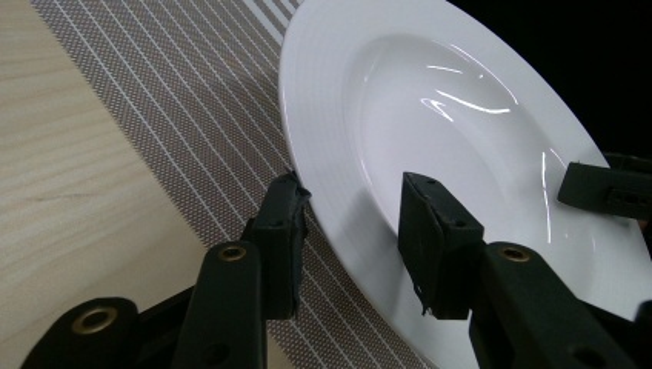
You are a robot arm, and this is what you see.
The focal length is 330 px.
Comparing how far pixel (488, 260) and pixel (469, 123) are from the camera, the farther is pixel (469, 123).
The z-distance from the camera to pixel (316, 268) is 196 millimeters.
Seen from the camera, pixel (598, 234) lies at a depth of 184 millimeters.
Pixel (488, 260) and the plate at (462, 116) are 158 millimeters apart.
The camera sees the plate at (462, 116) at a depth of 206 millimeters.
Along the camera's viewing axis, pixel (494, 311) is 68 millimeters out.
